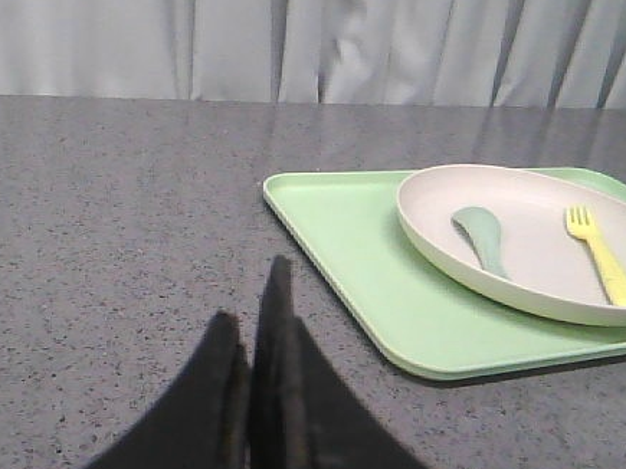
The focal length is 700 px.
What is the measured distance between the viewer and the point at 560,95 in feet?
3.307

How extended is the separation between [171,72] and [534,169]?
1.336 ft

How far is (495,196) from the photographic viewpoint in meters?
0.640

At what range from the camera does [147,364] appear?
1.247 ft

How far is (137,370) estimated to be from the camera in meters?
0.375

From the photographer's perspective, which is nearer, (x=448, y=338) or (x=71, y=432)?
(x=71, y=432)

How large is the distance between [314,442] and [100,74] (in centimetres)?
73.3

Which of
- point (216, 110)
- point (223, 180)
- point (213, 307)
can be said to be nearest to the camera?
point (213, 307)

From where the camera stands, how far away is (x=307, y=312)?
1.476 feet

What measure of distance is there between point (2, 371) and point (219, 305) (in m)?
0.134

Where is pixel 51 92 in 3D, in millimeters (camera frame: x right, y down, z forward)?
(-281, -152, 738)

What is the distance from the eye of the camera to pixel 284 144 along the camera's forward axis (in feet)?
2.355

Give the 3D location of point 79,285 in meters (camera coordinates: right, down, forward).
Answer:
(-0.145, 0.032, 0.434)

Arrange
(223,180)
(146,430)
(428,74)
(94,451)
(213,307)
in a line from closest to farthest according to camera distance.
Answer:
(146,430)
(94,451)
(213,307)
(223,180)
(428,74)

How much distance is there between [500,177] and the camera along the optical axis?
64.8 centimetres

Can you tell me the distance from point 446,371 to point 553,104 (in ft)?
2.338

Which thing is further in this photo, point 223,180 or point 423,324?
point 223,180

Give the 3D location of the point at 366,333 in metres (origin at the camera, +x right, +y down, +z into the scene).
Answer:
(0.033, 0.061, 0.441)

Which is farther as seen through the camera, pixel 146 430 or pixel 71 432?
pixel 71 432

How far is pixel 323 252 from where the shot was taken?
0.519m

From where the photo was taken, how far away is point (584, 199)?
63.5cm

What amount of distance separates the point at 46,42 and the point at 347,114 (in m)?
0.346

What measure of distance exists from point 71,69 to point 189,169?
21.8 cm
